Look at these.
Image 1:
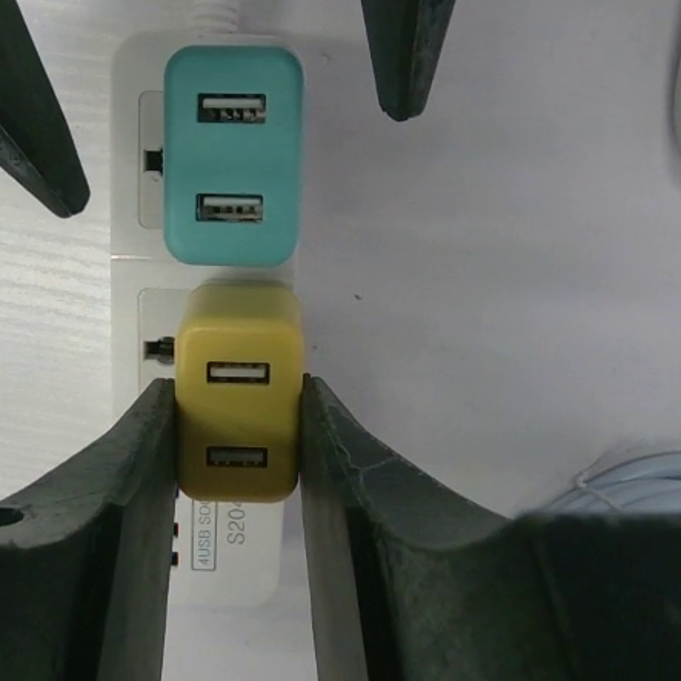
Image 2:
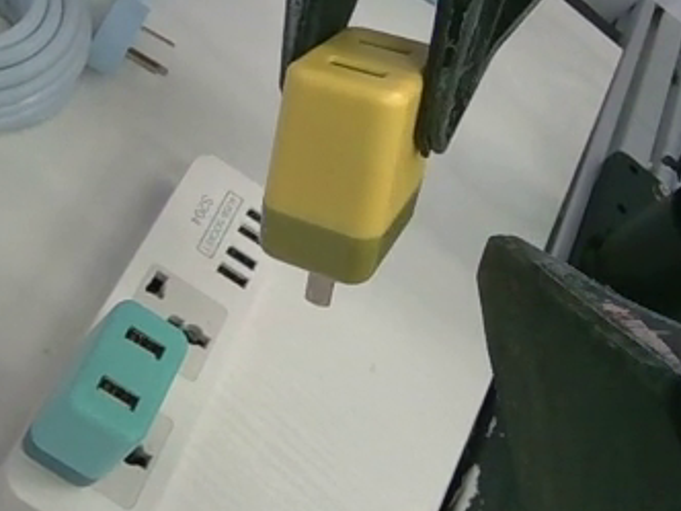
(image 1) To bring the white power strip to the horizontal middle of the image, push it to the right.
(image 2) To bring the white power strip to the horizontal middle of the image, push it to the right.
